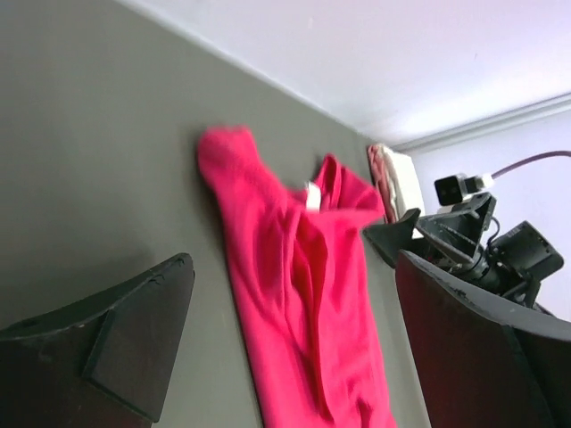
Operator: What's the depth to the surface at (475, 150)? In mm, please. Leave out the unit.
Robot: 752
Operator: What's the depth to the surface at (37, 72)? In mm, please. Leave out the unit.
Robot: 124
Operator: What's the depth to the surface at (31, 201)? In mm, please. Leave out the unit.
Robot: 113
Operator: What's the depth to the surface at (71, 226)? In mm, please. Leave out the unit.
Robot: 122
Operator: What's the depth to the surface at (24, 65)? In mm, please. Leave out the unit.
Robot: 121
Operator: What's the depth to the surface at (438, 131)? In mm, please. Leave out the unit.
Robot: 733
